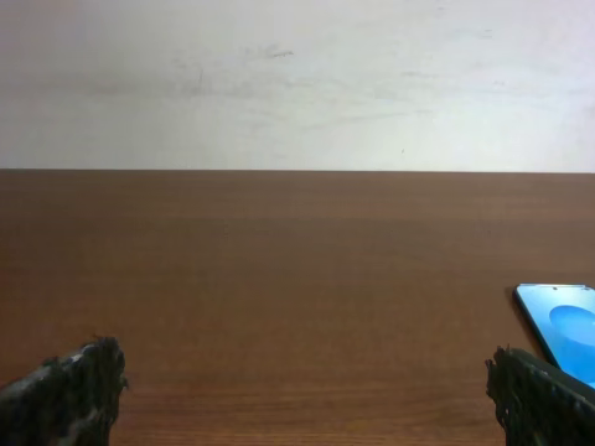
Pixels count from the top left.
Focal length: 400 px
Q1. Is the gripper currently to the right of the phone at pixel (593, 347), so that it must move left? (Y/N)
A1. N

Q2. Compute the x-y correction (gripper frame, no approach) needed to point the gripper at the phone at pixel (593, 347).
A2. You'd move 21.6 cm to the right and 14.9 cm down.

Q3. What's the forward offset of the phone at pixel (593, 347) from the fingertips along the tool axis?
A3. 16.4 cm more.

